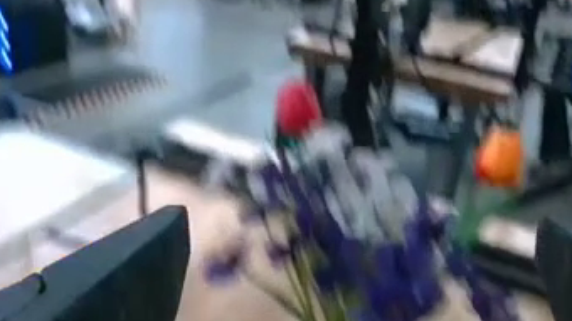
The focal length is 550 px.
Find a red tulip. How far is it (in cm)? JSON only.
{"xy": [296, 98], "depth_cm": 46.5}
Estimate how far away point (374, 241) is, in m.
0.314
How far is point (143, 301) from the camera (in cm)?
8.4
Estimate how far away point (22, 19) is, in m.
3.443
